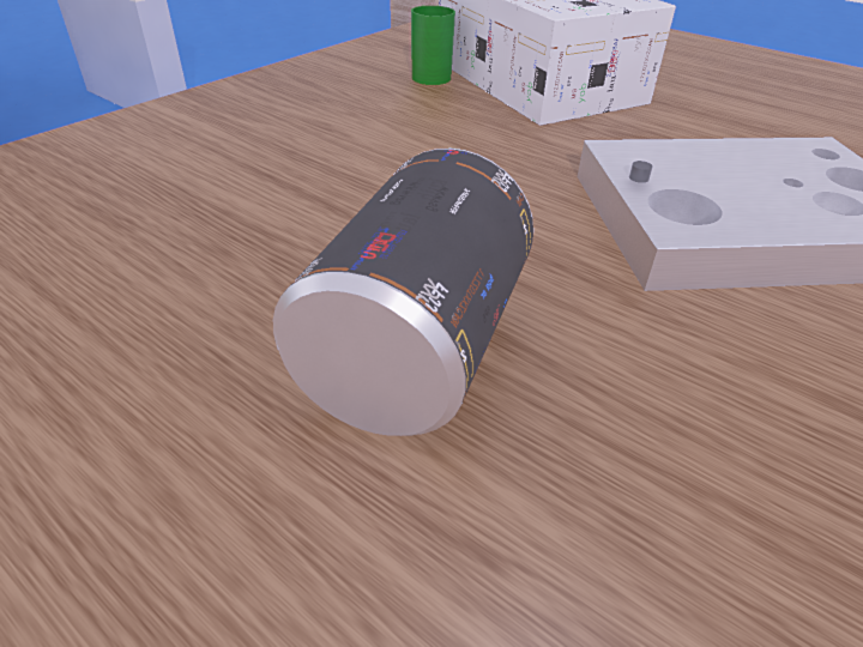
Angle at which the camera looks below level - 40°
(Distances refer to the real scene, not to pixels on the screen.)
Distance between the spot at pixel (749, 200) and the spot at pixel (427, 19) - 12.0 inches
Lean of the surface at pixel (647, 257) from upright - 0°
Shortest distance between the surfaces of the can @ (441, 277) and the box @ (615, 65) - 8.6 inches
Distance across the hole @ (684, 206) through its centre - 1.5 inches
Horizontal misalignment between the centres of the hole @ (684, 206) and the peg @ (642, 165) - 1.4 inches
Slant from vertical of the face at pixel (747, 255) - 0°
